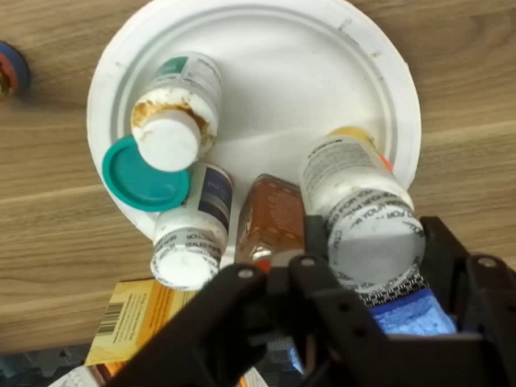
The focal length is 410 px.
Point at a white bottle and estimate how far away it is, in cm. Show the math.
Location: (173, 117)
Endpoints: (145, 89), (215, 136)
Apparent size = sqrt((215 - 145)^2 + (136 - 89)^2) = 84 px
Physical size ≈ 3.9 cm
Depth = focal length * physical size / apparent size = 410 * 3.9 / 84 = 19.0 cm
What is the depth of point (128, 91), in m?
0.26
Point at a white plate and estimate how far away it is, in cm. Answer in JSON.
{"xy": [314, 69], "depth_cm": 26.8}
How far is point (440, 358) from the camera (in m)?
0.09
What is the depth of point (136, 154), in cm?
23.8
